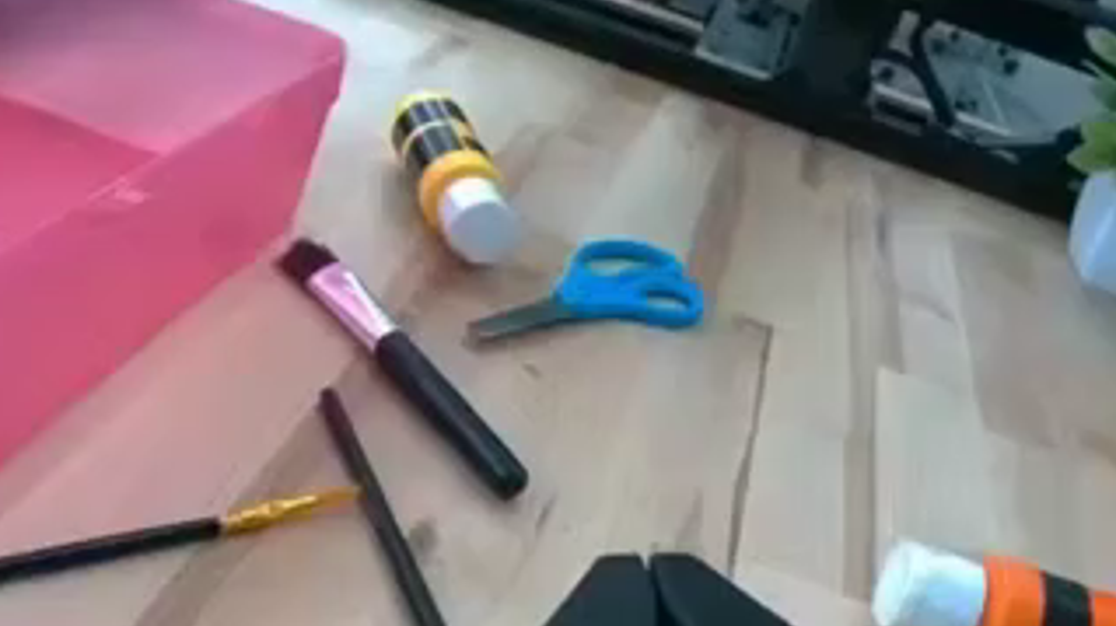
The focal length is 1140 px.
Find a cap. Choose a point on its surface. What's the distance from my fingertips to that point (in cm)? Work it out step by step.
Where the fingertips would meet: pixel (650, 597), depth ≈ 11.0 cm
Cap: pixel (928, 603), depth ≈ 30.4 cm
Forward = object depth − fingertip depth = 30.4 − 11.0 = 19.4 cm
Right of the fingertips ≈ 9.3 cm
Down from the fingertips ≈ 3.6 cm
Straight-line distance = √(forward² + right² + down²) = √(19.4² + 9.3² + 3.6²) = 21.8 cm
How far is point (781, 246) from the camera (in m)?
0.537
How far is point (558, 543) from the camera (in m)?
0.315
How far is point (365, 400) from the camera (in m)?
0.345
